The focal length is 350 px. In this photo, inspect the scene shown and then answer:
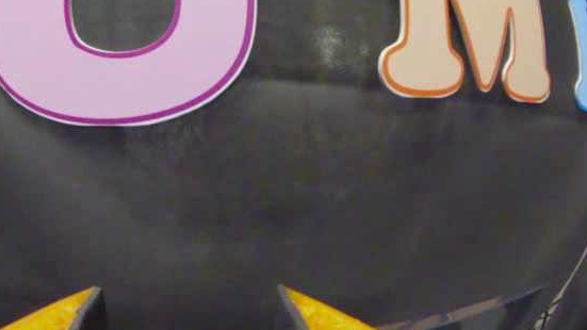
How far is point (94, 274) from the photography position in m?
0.33

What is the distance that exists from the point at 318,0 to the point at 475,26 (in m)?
0.17

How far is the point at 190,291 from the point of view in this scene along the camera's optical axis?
34.7 centimetres

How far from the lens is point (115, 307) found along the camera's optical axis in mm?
341

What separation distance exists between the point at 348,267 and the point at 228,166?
190 millimetres

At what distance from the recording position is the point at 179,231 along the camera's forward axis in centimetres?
32.2

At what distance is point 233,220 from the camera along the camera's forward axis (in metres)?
0.33

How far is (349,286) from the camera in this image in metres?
0.38

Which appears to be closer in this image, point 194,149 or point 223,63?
point 223,63

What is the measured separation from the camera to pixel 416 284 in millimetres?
410

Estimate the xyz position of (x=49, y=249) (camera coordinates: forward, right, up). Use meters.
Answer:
(0.310, -0.265, -0.113)

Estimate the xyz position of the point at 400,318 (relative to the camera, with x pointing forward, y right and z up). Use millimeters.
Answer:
(428, 162, -238)

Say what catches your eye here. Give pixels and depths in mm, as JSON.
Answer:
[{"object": "black wall cloth", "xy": [202, 214], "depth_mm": 320}]

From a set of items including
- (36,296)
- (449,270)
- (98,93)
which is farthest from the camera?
(449,270)

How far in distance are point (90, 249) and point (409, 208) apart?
348 millimetres

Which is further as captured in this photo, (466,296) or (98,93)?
(466,296)

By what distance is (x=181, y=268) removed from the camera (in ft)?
1.10

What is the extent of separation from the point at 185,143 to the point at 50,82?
14.5 cm
